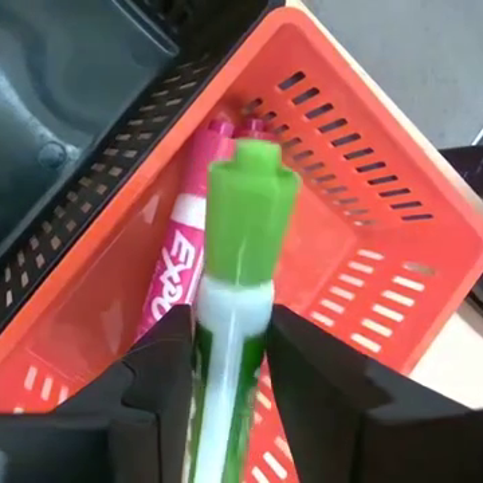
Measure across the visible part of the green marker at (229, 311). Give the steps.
Real size: about 1.6 cm
Endpoints: (197, 308), (270, 315)
Apparent size = sqrt((270 - 197)^2 + (315 - 308)^2) = 73 px
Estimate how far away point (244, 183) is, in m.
0.085
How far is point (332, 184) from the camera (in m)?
0.176
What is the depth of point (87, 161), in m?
0.163
